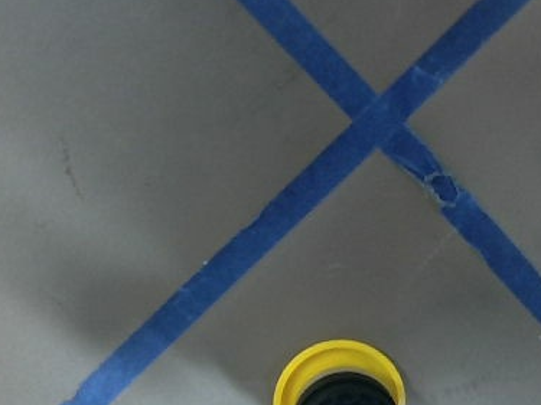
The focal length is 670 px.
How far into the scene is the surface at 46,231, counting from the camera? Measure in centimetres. Roughly 19.0 cm.
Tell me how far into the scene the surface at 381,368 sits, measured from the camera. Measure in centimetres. 19.2 cm from the camera.
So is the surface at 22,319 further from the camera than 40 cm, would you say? No.
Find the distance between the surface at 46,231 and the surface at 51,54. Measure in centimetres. roughly 4.8 cm
